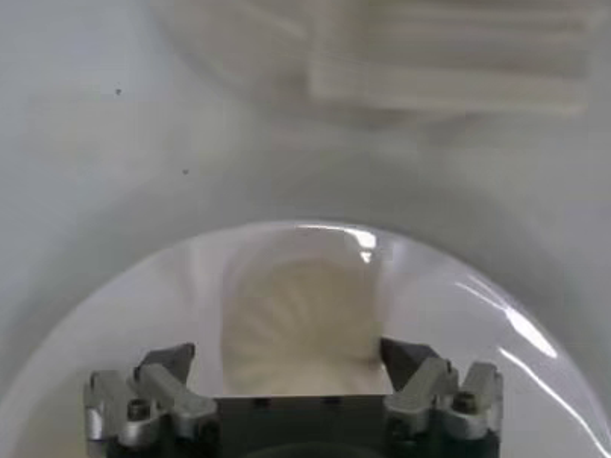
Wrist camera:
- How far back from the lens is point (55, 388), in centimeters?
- 22.7 centimeters
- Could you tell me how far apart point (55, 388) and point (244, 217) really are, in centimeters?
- 12.6 centimeters
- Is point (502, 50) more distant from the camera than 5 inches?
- yes
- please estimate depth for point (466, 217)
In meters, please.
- 0.280 meters
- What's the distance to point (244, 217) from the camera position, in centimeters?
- 26.9 centimeters
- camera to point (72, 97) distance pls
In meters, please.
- 0.272 meters
